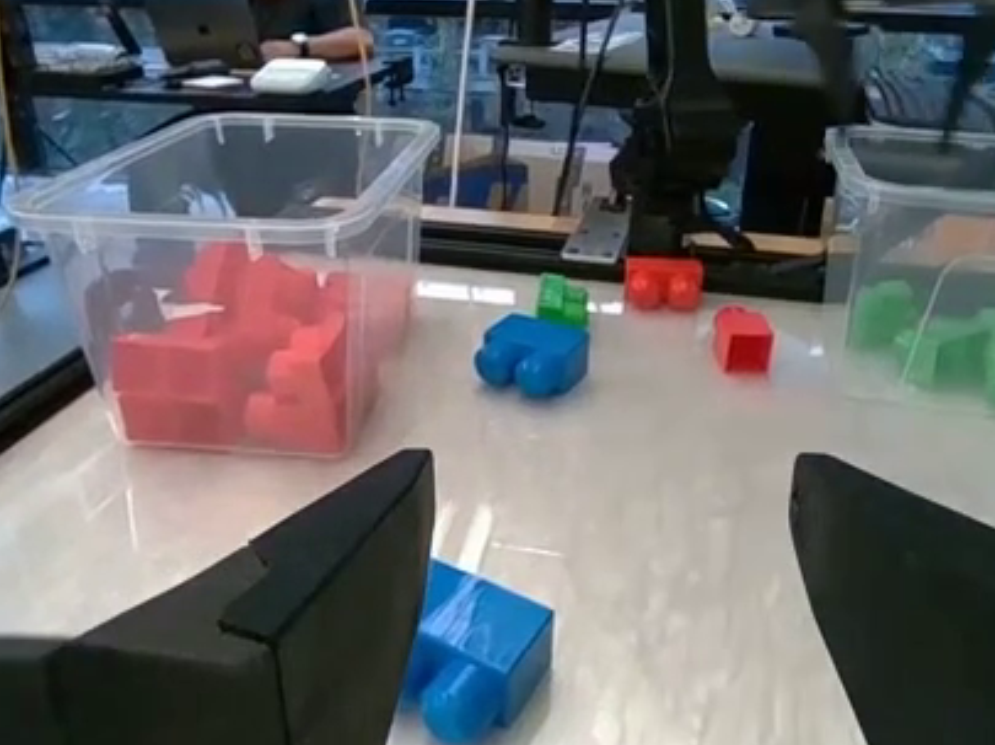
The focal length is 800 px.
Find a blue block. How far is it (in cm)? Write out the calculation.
Pixel: (529, 355)
Edge pixels: (482, 346), (585, 369)
Size in pixels = sqrt((585 - 482)^2 + (369 - 346)^2) = 106 px
Physical size ≈ 7.2 cm
Distance from the camera = focal length * physical size / size in pixels = 800 * 7.2 / 106 = 54.3 cm
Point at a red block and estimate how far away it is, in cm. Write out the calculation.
Pixel: (743, 333)
Edge pixels: (744, 308), (744, 372)
Size in pixels = 372 - 308 = 64 px
Physical size ≈ 4.7 cm
Distance from the camera = focal length * physical size / size in pixels = 800 * 4.7 / 64 = 58.8 cm
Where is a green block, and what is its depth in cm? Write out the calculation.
Pixel: (885, 311)
Edge pixels: (851, 314), (917, 314)
Size in pixels = 917 - 851 = 66 px
Physical size ≈ 4.0 cm
Distance from the camera = focal length * physical size / size in pixels = 800 * 4.0 / 66 = 48.5 cm
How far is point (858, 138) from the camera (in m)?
0.597
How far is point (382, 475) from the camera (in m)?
0.096
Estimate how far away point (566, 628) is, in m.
0.356
